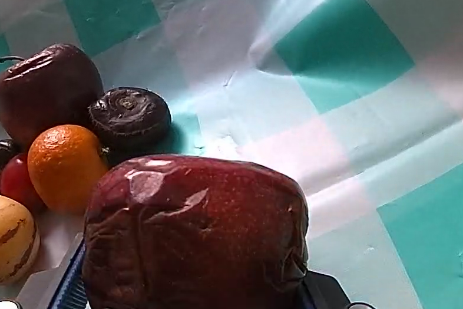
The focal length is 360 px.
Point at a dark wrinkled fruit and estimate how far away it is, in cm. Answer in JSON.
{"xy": [129, 117], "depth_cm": 18.5}
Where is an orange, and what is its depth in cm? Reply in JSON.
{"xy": [67, 165], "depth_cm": 16.1}
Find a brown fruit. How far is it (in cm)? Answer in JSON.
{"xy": [195, 247], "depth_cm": 7.9}
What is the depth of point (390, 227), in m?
0.113
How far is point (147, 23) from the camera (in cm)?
22.9
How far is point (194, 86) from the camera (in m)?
0.211
